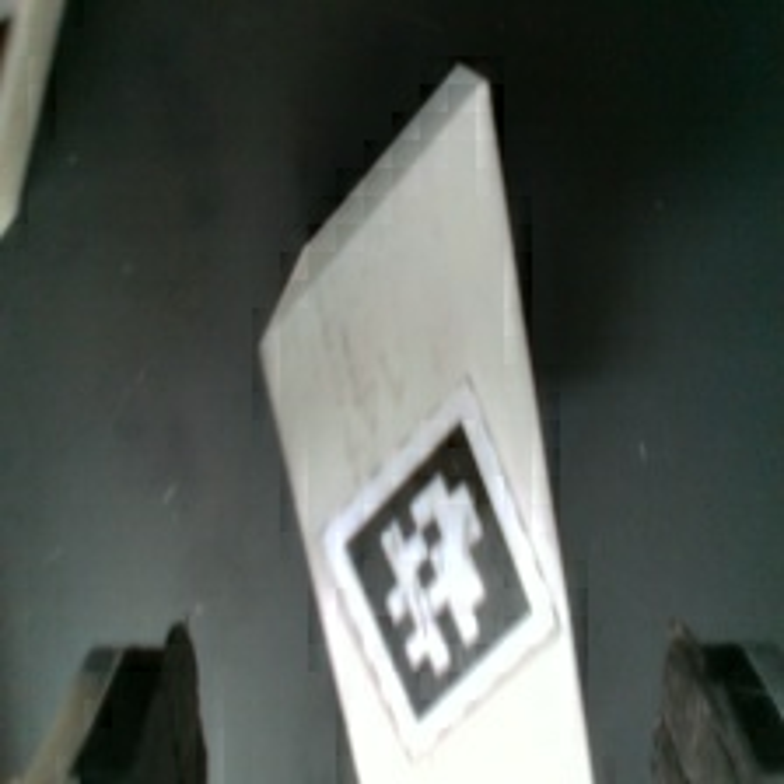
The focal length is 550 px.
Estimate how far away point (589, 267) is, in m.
0.103
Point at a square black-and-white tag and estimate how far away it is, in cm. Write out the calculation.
Position in the image: (435, 565)
Edges: (348, 605), (525, 538)
Apparent span = sqrt((525 - 348)^2 + (605 - 538)^2) = 189 px
Actual span ≈ 2.6 cm
Depth = focal length * actual span / apparent span = 550 * 2.6 / 189 = 7.6 cm
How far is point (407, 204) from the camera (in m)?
0.071
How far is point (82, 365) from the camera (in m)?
0.108
